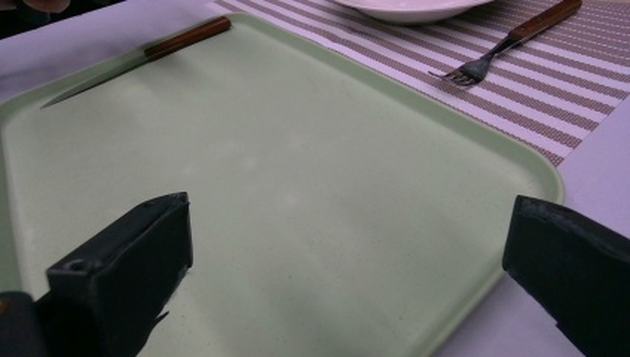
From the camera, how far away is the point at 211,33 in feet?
1.149

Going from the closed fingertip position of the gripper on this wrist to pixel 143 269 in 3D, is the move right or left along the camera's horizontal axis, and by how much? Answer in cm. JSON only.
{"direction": "left", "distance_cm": 4.4}

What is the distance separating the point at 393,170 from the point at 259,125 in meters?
0.105

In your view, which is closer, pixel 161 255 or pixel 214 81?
pixel 161 255

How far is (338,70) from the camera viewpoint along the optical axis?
10.72 inches

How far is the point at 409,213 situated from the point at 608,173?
0.112 metres

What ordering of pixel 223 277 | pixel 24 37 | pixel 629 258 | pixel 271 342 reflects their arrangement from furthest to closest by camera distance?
pixel 24 37 → pixel 223 277 → pixel 271 342 → pixel 629 258

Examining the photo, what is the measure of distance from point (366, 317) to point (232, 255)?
0.076 m

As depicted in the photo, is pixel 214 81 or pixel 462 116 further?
pixel 214 81

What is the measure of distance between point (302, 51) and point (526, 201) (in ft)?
0.850

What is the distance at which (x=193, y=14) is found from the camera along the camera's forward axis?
0.406 meters

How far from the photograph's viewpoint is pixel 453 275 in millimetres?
149

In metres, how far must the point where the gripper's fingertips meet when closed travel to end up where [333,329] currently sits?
0.065

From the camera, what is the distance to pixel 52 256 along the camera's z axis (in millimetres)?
186

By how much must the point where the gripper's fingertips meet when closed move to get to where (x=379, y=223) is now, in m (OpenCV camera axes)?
(0.026, 0.016, 0.060)

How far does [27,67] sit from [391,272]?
461mm

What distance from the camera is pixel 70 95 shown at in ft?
1.000

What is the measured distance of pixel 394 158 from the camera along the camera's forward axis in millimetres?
201

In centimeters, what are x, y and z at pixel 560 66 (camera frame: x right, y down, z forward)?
(18.6, -8.5, 24.1)

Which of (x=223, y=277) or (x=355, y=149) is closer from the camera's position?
(x=223, y=277)

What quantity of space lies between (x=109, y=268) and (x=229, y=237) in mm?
124

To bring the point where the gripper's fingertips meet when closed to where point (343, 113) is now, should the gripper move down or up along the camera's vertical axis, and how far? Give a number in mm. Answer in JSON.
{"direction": "up", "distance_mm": 56}

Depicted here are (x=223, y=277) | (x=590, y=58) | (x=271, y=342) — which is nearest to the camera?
(x=271, y=342)

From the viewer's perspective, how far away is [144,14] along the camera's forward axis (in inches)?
16.93

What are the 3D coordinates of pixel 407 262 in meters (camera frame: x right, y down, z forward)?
(0.046, 0.040, 0.156)

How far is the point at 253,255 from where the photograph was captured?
17.1 centimetres

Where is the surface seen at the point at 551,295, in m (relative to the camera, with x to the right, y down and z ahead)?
(0.058, 0.028, 0.078)
